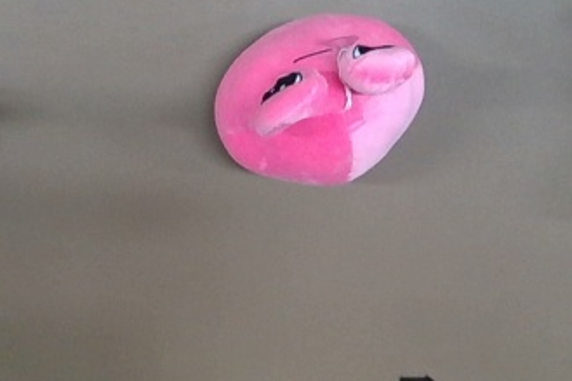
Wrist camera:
Am I right that the pink toy at (313, 105) is wider than 4 inches? Return a boolean.
True
